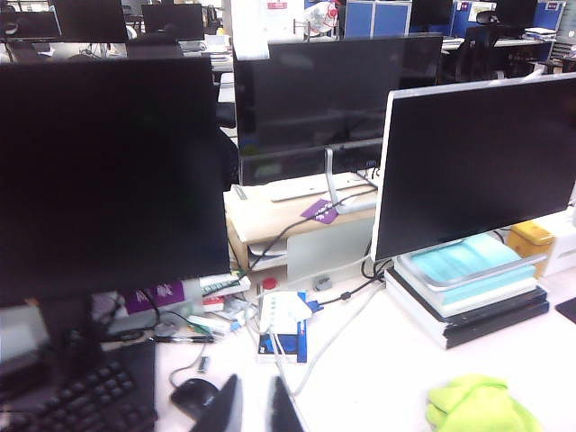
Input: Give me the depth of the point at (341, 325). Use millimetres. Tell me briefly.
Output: In this image, the depth of the point at (341, 325) is roughly 877 millimetres.
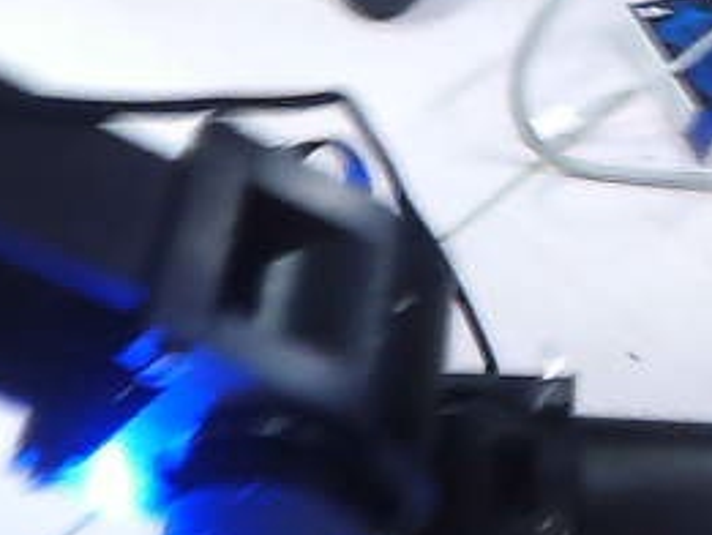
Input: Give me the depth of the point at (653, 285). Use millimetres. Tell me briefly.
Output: In this image, the depth of the point at (653, 285) is roughly 565 millimetres.
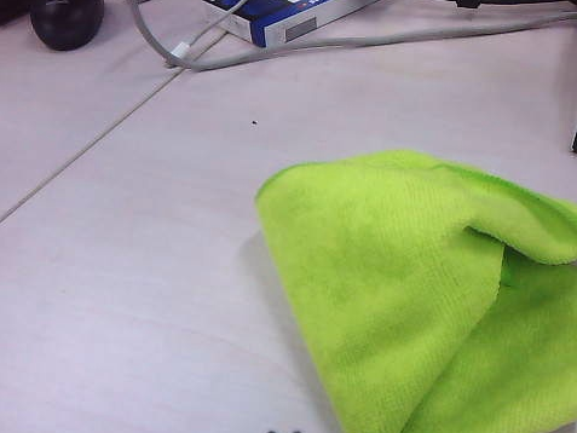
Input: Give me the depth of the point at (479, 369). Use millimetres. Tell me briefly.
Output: In this image, the depth of the point at (479, 369) is roughly 240 millimetres.
